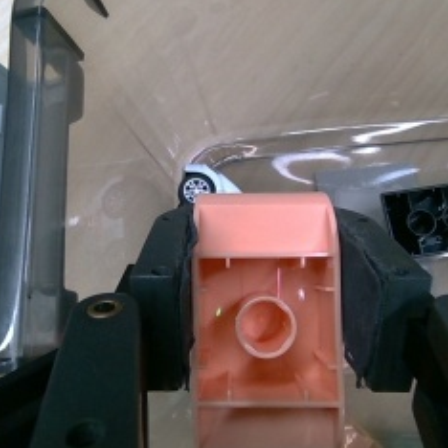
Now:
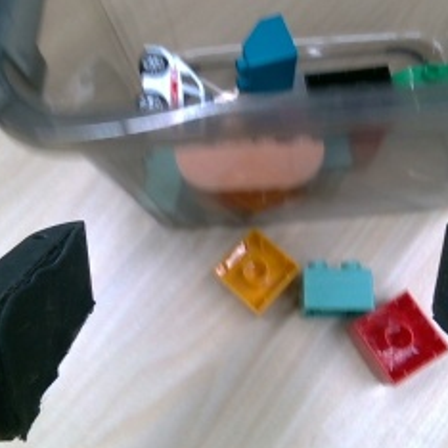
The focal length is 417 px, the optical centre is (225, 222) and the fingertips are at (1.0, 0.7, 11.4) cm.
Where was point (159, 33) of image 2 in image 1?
[190, 112]
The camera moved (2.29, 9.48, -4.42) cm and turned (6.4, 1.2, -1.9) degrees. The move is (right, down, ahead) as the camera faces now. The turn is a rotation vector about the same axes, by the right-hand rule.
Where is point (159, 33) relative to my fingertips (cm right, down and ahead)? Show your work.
Same point in image 1: (190, 112)
Lens distortion: small
Corrected for the turn = (190, 112) rotated by (-6.4, -1.2, 1.9) degrees = (185, 159)
Shift in y = 159 − 33 = 126 px
Pixels from centre = 159 − 222 = -63 px
Depth = (focal length × move down − pixels from centre × move ahead) / shift = (417 × 9.48 − (-63) × (-4.42)) / 126 = (3953.16 − 278.46) / 126 = 3674.7 / 126 = 29.2 cm
Right of the camera = (x − centre x) × depth / focal length = (159 − 225) × 29.2 / 417 = -4.6 cm
Down from the camera = (y − centre y) × depth / focal length = (33 − 222) × 29.2 / 417 = -13.2 cm
Offset = (right, down, depth) − fingertips = (-4.6, -13.2, 29.2) − (1.0, 0.7, 11.4) = (-5.6, -13.9, 17.8) cm
Between the fingers? no
